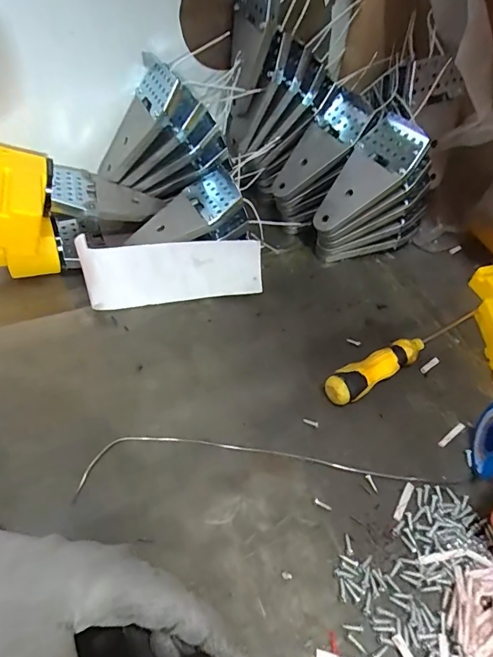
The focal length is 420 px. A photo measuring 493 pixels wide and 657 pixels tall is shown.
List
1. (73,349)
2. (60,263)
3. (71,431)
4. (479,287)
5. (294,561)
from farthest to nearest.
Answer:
(479,287)
(60,263)
(73,349)
(71,431)
(294,561)

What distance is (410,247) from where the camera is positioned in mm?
547

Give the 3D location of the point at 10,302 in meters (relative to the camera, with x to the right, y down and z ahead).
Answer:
(-0.249, -0.027, 0.445)

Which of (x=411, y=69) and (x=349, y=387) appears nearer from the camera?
(x=349, y=387)

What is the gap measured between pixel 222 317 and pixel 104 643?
283 millimetres

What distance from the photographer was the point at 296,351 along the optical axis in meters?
0.418

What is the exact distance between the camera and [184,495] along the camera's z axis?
1.036ft

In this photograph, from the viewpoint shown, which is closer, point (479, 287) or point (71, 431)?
point (71, 431)

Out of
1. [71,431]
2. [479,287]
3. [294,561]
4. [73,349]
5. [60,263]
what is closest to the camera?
[294,561]

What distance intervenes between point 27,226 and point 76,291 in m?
0.093

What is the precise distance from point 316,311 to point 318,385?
0.099 m

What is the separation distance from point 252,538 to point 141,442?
112mm

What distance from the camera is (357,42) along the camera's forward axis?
1.792 ft

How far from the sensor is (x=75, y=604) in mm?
199

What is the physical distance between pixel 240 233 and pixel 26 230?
8.13 inches

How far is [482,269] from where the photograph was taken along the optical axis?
0.496 m

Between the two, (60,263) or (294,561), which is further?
(60,263)

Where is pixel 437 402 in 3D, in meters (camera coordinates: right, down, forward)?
(0.175, 0.068, 0.386)

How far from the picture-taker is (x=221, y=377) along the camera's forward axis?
1.292 ft

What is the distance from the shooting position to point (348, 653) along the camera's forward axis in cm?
25.9

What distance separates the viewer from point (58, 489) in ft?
1.017

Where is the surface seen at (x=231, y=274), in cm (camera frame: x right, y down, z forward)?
(-1.6, -5.8, 44.9)

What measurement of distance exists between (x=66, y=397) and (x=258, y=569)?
0.207m
